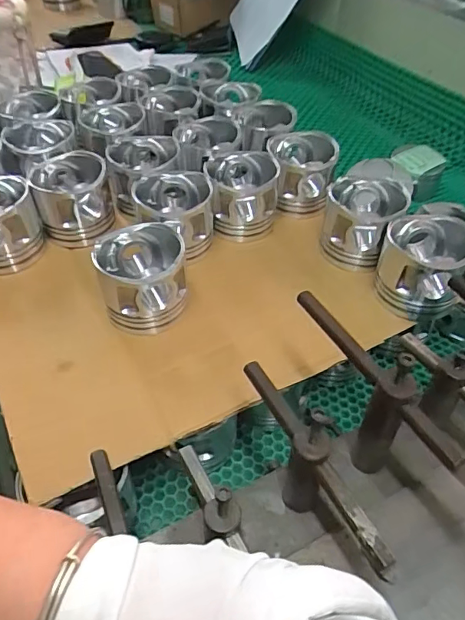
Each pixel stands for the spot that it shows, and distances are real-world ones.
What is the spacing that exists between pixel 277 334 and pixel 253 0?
112.6cm

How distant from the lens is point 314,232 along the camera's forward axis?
594 mm

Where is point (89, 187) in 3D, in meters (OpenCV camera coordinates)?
(-0.157, -0.134, 0.542)

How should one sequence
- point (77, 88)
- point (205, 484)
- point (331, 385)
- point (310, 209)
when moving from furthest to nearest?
point (77, 88), point (310, 209), point (331, 385), point (205, 484)

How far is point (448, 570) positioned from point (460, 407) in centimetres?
14.0

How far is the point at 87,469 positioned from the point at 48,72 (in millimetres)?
981

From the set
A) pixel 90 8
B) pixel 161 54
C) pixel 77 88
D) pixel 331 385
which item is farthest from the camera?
pixel 90 8

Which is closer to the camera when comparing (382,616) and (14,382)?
(382,616)

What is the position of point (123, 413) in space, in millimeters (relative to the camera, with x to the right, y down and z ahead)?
(-93, 89, 426)

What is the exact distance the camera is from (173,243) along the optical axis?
0.50m

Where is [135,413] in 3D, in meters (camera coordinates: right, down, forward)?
(-0.083, 0.089, 0.425)

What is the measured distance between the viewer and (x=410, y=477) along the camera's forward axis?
0.35m

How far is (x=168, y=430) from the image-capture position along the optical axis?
41.3 centimetres

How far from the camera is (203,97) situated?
0.69m

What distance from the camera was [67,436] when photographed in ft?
1.35

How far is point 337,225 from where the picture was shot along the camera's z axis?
1.770ft

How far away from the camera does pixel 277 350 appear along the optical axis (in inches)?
18.71

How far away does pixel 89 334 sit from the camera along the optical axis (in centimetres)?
48.9

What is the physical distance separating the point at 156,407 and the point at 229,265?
0.20 meters

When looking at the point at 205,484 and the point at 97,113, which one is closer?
the point at 205,484

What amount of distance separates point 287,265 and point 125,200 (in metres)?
0.21

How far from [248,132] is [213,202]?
14.2cm

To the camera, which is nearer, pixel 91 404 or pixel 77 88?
pixel 91 404
